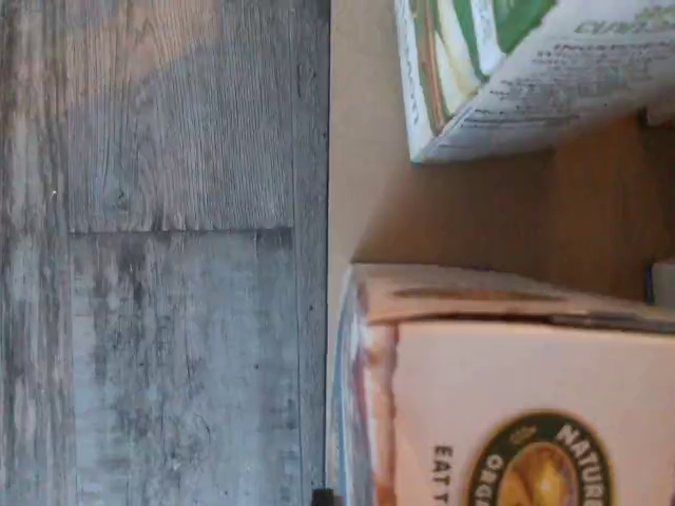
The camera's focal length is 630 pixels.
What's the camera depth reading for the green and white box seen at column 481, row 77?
roughly 13.7 centimeters

